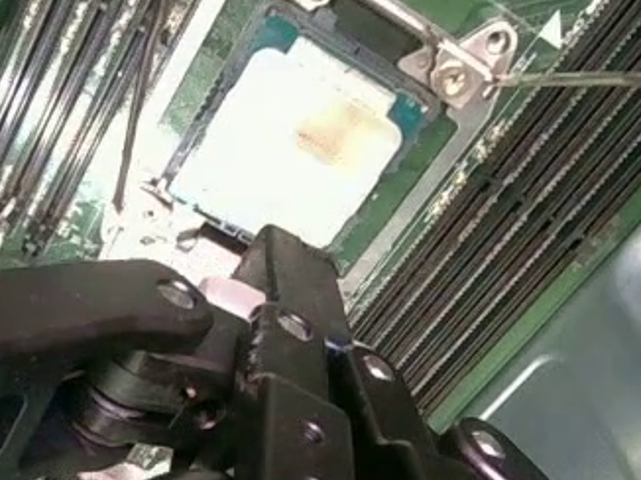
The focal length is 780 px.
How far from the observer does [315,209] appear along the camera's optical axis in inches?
8.20

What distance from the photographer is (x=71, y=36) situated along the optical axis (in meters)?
0.19

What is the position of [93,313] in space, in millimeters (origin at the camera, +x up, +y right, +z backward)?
(-10, -30, -99)

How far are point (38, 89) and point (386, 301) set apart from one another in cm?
11.1

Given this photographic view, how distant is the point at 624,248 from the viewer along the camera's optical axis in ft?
0.74

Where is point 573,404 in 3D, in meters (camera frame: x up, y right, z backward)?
(-0.044, 0.066, -0.210)

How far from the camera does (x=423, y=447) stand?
10.9 centimetres

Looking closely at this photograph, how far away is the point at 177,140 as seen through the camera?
204mm

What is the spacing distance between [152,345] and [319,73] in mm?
103

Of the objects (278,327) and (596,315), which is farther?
(596,315)

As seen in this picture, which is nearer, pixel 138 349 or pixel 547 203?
pixel 138 349

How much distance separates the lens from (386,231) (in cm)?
21.8

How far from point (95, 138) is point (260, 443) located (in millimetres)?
137

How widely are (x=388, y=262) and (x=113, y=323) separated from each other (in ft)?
0.43

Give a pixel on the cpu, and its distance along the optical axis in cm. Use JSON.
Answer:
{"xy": [293, 146], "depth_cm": 19.9}

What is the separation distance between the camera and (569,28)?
0.20 m

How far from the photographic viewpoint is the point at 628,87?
8.09 inches
